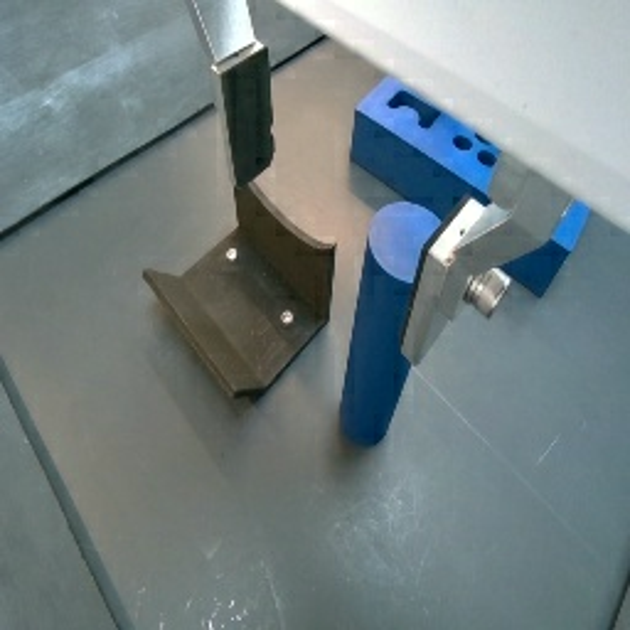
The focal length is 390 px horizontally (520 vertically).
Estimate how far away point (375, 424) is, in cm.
27.3
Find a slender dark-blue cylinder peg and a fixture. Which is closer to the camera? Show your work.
Slender dark-blue cylinder peg: at (372, 333), depth ~ 20.9 cm
Fixture: at (247, 301), depth ~ 34.5 cm
Depths: 20.9 < 34.5
Answer: slender dark-blue cylinder peg
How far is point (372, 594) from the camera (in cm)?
25.2
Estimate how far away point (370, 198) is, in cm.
41.6
